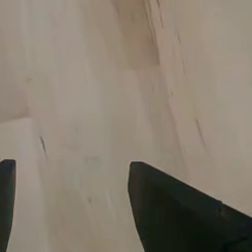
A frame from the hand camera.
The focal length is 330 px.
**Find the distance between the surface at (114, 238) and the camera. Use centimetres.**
21 centimetres

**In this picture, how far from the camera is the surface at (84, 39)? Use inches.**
9 inches

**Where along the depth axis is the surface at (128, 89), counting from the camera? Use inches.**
9 inches

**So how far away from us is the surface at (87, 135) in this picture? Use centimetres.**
22 centimetres

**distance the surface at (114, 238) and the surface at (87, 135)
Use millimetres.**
66 millimetres

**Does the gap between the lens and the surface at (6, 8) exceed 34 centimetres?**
No

